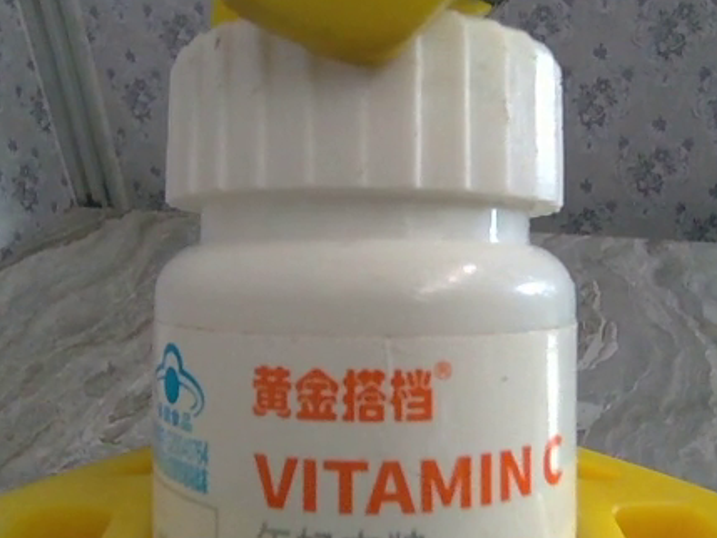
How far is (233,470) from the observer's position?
0.174ft

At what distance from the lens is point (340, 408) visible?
5.1 cm

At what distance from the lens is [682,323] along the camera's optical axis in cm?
47.0

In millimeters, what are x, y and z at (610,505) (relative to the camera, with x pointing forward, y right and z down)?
(73, 27, 26)

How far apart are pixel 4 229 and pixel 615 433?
22.56 inches

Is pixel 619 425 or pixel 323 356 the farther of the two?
pixel 619 425

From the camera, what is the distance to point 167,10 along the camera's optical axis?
24.95 inches

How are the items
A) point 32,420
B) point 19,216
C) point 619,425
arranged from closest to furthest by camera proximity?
1. point 619,425
2. point 32,420
3. point 19,216

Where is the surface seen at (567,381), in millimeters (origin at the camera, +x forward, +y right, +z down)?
(62, 19, 10)

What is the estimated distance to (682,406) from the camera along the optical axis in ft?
1.319

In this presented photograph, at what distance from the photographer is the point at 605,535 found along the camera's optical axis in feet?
0.220

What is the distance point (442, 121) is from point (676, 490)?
52 mm

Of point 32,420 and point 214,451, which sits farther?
point 32,420

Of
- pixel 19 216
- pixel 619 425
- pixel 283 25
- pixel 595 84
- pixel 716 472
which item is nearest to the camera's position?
pixel 283 25

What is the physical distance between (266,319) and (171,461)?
0.054ft

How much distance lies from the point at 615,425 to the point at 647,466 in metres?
0.032

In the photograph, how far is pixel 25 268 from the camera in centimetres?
59.0

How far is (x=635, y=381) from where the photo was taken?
423mm

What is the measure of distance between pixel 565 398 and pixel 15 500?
60 millimetres

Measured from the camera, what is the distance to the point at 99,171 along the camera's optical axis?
0.733 meters

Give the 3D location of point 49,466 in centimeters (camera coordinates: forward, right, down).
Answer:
(38.9, -18.2, 11.6)

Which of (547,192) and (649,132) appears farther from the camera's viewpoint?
(649,132)

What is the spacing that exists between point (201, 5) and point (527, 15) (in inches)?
12.21
